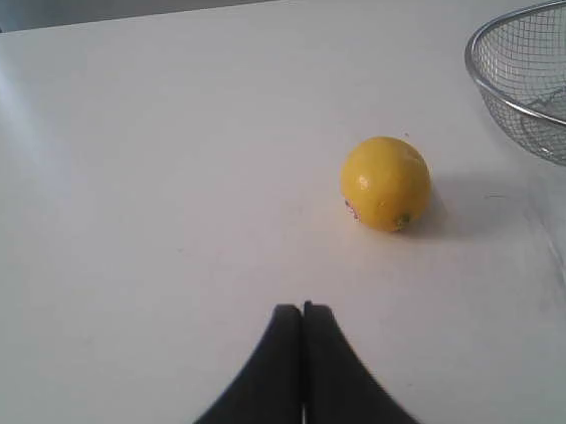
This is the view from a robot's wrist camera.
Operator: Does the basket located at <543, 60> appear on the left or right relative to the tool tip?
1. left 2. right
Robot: 2
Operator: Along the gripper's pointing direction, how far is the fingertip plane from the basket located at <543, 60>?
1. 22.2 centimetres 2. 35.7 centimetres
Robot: 2
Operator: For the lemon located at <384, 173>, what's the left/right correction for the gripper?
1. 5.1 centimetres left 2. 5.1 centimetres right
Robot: 2
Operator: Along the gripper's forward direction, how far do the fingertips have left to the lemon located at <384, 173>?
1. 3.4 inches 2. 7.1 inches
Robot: 2
